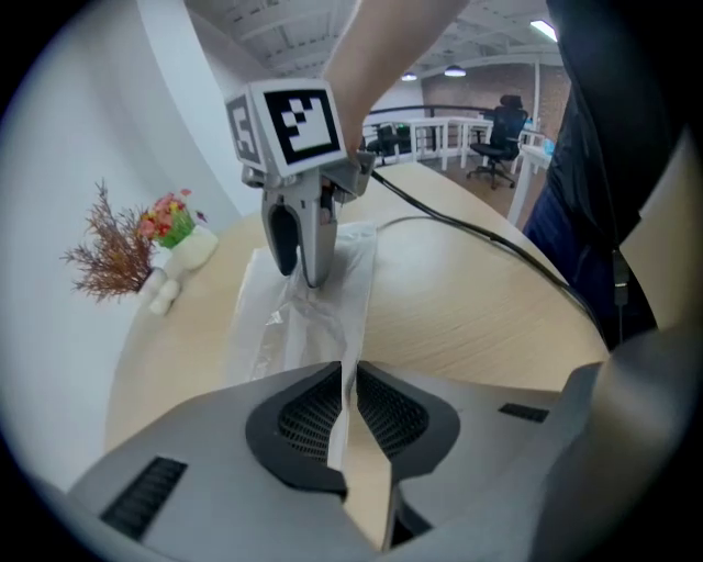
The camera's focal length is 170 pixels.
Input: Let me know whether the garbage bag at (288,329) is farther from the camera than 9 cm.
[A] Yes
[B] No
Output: A
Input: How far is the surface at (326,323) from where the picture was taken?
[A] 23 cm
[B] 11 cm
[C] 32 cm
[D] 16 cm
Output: D
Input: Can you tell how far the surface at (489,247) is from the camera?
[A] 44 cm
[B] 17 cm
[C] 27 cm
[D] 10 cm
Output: B
